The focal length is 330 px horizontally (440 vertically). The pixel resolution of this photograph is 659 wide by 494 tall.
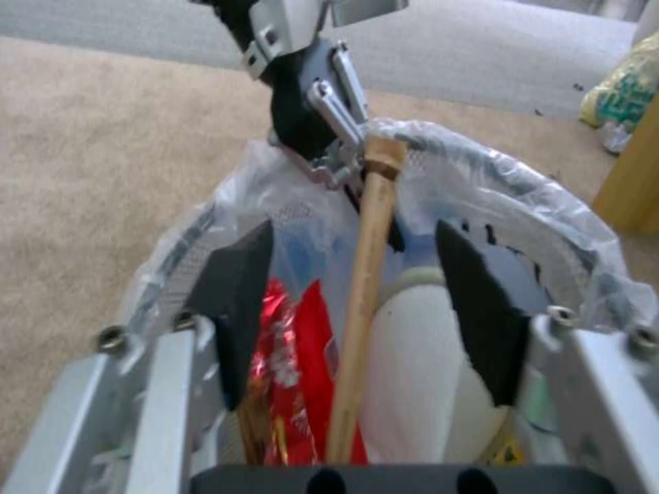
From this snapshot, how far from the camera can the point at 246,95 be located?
1066 mm

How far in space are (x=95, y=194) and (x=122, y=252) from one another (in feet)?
0.529

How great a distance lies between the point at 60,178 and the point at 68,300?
0.285 metres

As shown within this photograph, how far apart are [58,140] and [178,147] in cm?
26.5

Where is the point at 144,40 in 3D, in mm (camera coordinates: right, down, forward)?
(-708, -587, 1256)

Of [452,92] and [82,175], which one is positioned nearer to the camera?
[82,175]

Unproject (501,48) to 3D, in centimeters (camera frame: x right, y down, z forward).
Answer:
(100.7, -87.4, 194.2)

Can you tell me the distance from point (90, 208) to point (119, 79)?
0.506 m

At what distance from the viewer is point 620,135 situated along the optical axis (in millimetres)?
1170

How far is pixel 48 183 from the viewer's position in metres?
0.678

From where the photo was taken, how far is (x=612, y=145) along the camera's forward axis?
1174 mm

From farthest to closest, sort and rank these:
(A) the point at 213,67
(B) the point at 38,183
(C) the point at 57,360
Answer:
(A) the point at 213,67 > (B) the point at 38,183 > (C) the point at 57,360

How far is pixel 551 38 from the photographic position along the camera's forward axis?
7.498 ft

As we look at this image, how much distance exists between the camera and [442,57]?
1.665m

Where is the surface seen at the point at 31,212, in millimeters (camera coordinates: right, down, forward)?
(-565, -48, 624)

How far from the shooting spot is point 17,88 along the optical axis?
0.891 m

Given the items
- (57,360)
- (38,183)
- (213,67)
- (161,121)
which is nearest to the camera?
(57,360)

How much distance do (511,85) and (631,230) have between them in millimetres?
846

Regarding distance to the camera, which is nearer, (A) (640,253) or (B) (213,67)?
(A) (640,253)

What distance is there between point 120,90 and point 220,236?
1002mm

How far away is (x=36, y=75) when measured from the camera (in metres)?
0.948

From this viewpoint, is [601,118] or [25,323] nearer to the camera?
[25,323]

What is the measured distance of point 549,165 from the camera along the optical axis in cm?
106.5
